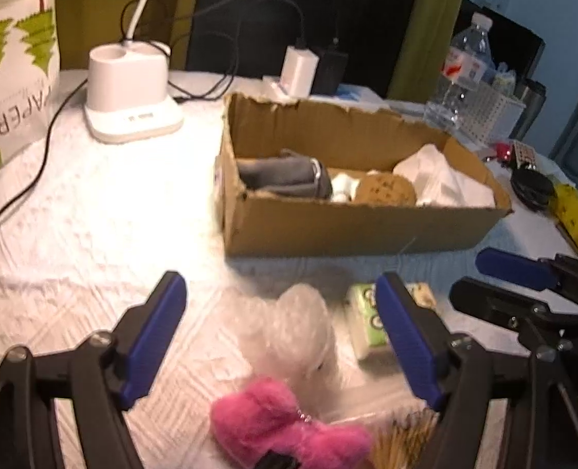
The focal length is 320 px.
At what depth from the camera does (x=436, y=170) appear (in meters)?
0.258

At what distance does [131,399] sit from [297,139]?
26.2 centimetres

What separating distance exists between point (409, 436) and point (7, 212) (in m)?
0.303

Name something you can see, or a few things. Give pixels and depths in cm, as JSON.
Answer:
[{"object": "tissue pack", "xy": [364, 317], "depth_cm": 18.6}, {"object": "lit desk lamp", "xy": [131, 106], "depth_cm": 28.4}, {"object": "pink plush", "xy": [285, 440], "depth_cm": 11.3}, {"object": "cardboard box", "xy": [358, 224], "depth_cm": 20.5}]

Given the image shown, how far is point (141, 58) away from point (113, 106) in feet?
0.192

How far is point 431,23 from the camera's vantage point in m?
0.808

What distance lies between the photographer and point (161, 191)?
24.0cm

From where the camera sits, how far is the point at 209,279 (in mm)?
201

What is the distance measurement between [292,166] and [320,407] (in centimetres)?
16.2

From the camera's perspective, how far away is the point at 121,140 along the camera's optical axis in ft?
0.855

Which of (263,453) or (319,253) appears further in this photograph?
(319,253)

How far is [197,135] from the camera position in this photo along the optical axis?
11.95 inches

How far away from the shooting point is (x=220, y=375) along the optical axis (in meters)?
0.161

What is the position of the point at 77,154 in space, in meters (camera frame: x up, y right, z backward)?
(0.068, -0.195, -0.236)

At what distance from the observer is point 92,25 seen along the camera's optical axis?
306mm

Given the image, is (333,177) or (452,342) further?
(333,177)

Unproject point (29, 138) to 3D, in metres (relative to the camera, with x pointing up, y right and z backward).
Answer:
(0.081, -0.245, -0.211)
